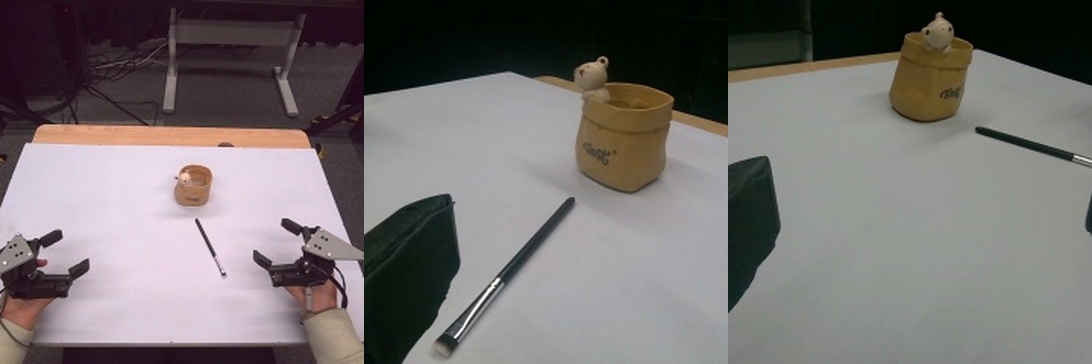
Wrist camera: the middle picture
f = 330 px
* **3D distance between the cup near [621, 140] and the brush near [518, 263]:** 12.6 centimetres
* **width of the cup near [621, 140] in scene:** 7.6 centimetres
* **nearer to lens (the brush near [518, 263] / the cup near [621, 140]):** The brush
